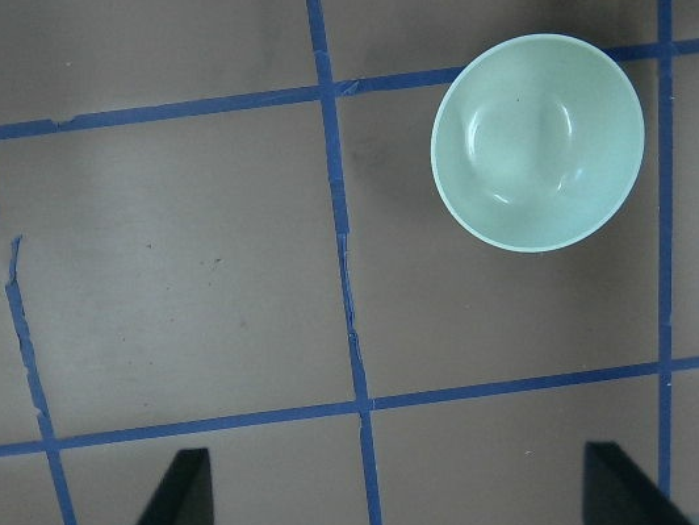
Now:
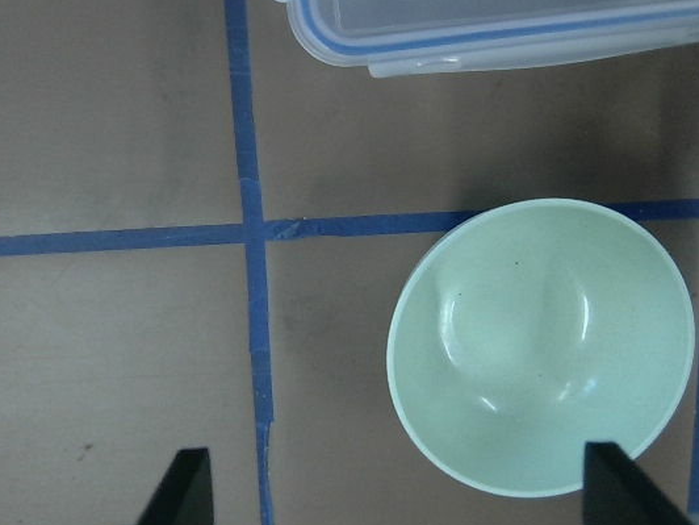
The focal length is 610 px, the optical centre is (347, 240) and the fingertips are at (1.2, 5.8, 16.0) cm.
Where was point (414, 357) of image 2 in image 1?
[450, 165]
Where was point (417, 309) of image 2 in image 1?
[448, 134]
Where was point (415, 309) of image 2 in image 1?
[447, 133]
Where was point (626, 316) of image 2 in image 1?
[597, 130]
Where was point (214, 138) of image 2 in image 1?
[294, 23]
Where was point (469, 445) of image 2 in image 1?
[494, 224]
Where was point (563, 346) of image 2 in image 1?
[555, 158]
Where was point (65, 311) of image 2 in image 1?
[196, 159]
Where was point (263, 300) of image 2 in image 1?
[336, 142]
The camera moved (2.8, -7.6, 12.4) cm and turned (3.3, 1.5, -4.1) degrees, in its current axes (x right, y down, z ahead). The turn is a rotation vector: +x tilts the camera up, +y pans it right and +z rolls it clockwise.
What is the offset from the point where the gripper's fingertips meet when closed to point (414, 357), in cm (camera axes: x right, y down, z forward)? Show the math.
Match in image 1: (450, 165)
Lens distortion: small
Corrected for the turn = (450, 165) rotated by (-3.3, -1.5, 4.1) degrees = (437, 208)
Shift in y = 208 - 357 = -149 px
Pixels from centre = 208 - 240 = -32 px
Depth = (focal length * move down - pixels from centre * move ahead) / shift = (610 * (-7.6) - (-32) * 12.4) / (-149) = (-4636 - (-396.8)) / (-149) = -4239.2 / (-149) = 28.5 cm
Right of the camera = (x - centre x) * depth / focal length = (414 - 347) * 28.5 / 610 = 3.1 cm
Down from the camera = (y - centre y) * depth / focal length = (357 - 240) * 28.5 / 610 = 5.5 cm
Offset = (right, down, depth) - fingertips = (3.1, 5.5, 28.5) - (1.2, 5.8, 16.0) = (1.9, -0.3, 12.5) cm
Is that point where the fingertips would close? no
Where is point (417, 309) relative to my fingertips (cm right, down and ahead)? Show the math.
Match in image 1: (448, 134)
Lens distortion: small
Corrected for the turn = (448, 134) rotated by (-3.3, -1.5, 4.1) degrees = (437, 177)
Shift in y = 177 - 309 = -132 px
Pixels from centre = 177 - 240 = -63 px
Depth = (focal length * move down - pixels from centre * move ahead) / shift = (610 * (-7.6) - (-63) * 12.4) / (-132) = (-4636 - (-781.2)) / (-132) = -3854.8 / (-132) = 29.2 cm
Right of the camera = (x - centre x) * depth / focal length = (417 - 347) * 29.2 / 610 = 3.4 cm
Down from the camera = (y - centre y) * depth / focal length = (309 - 240) * 29.2 / 610 = 3.3 cm
Offset = (right, down, depth) - fingertips = (3.4, 3.3, 29.2) - (1.2, 5.8, 16.0) = (2.2, -2.5, 13.2) cm
Is that point where the fingertips would close? no
